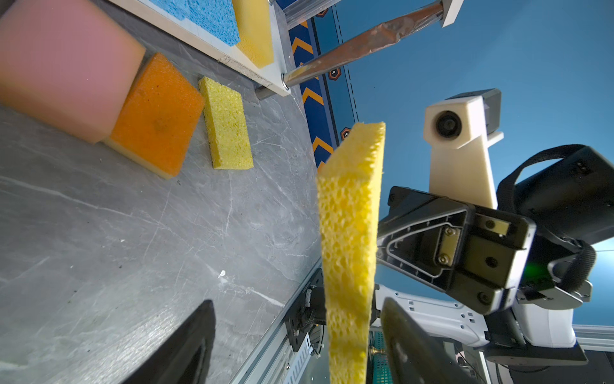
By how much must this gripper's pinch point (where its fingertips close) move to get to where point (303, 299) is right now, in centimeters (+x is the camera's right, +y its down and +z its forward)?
(1.1, 17.3, 37.0)

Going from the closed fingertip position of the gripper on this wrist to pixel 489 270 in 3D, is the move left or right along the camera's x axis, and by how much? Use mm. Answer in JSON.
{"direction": "right", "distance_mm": 136}

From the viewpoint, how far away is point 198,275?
0.259m

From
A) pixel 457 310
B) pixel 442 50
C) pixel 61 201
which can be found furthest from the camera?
pixel 442 50

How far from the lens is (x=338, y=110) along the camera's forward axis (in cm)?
72.5

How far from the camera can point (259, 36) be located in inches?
12.01

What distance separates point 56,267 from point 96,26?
18.2 cm

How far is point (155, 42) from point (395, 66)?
627 mm

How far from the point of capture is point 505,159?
0.570m

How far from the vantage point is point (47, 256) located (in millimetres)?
154

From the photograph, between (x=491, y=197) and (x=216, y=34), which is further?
(x=216, y=34)

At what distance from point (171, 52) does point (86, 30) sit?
4.56 inches

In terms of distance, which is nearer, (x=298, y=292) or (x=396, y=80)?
(x=298, y=292)

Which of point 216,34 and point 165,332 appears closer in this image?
point 165,332

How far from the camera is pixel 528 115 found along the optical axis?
0.541 meters

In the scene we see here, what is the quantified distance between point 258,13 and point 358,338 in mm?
382

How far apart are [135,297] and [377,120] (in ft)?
2.275

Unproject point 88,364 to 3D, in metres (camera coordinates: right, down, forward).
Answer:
(-0.161, 0.126, 0.164)

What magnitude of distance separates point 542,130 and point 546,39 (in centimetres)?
19.7

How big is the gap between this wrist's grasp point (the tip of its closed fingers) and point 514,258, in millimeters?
152

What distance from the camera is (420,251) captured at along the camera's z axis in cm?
17.4

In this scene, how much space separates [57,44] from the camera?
6.11 inches

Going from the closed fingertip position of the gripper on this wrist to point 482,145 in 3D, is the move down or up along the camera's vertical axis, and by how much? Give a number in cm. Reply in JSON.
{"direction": "up", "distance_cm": 8.0}

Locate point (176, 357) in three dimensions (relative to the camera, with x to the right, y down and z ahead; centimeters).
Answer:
(-3.7, 4.8, 6.6)

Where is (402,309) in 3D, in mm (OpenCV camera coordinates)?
(40, 43, 82)

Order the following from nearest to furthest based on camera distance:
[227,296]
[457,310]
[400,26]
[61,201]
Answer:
[61,201] → [227,296] → [400,26] → [457,310]

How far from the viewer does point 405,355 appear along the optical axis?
0.076 metres
